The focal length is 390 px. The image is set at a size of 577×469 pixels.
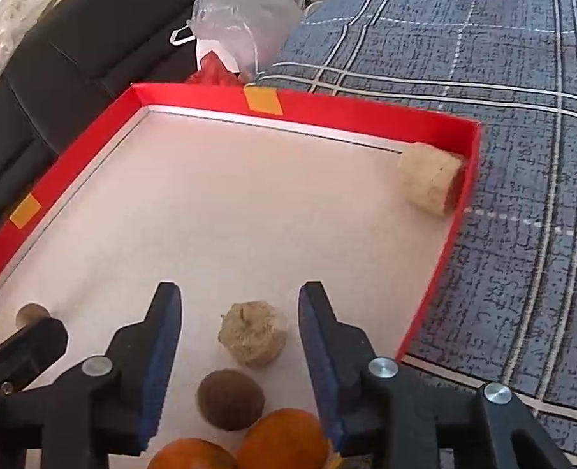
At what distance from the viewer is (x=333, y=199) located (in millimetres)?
182

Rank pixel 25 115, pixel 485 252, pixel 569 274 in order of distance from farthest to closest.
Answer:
pixel 25 115
pixel 485 252
pixel 569 274

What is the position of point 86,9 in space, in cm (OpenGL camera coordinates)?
(-48.2, 54.6, -74.9)

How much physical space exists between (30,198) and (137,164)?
0.279 feet

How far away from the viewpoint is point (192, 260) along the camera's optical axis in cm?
19.1

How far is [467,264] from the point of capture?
14.7 cm

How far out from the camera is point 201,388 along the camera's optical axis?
0.432ft

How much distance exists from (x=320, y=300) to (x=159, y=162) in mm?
179

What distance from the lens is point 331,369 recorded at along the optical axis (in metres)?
0.08

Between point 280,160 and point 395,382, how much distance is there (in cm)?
15.3

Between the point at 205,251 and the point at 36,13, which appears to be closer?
the point at 205,251

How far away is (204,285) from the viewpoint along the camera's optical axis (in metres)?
0.18

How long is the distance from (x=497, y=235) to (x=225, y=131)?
0.561 feet

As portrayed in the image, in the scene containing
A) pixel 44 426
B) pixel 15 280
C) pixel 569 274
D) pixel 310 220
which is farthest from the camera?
pixel 15 280

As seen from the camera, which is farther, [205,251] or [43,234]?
[43,234]

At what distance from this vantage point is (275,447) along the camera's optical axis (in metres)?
0.10

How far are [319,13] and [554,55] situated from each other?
0.656ft

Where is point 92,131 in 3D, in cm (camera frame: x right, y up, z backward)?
(-14.7, 7.6, -26.2)

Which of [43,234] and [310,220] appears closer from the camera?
[310,220]

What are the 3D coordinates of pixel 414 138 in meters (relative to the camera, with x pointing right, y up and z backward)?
(0.059, 0.043, -0.172)

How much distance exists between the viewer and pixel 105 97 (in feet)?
2.70

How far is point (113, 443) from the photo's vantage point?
0.06 m
